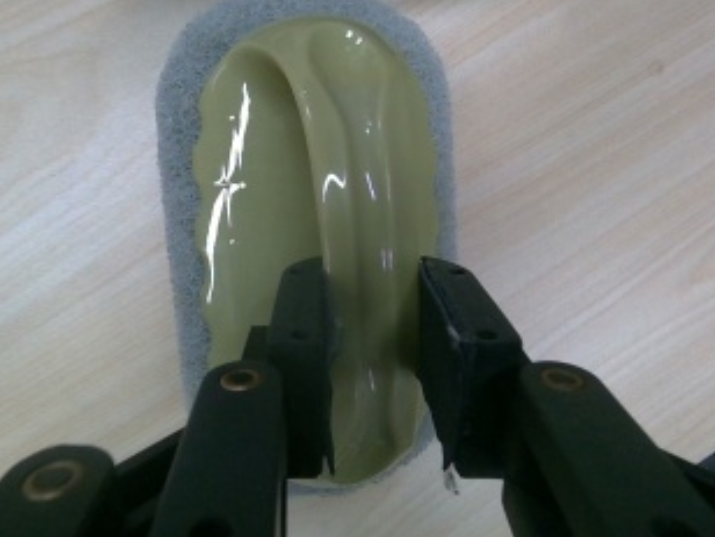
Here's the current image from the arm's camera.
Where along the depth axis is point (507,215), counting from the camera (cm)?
18.7 centimeters
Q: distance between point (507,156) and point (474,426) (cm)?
12.8 centimeters
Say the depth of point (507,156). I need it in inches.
7.3 inches
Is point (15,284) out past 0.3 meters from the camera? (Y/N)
N
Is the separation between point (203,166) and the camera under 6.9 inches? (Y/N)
Y
